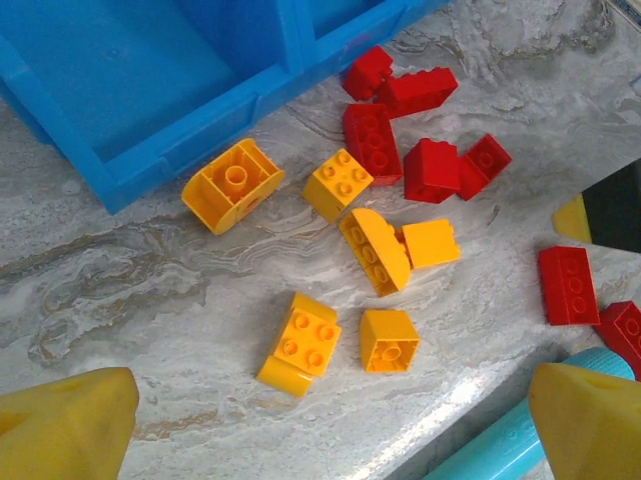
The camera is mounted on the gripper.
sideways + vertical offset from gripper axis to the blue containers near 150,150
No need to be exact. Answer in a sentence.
It's 10 cm to the left and 2 cm up.
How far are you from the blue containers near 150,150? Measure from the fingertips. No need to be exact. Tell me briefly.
approx 18 cm
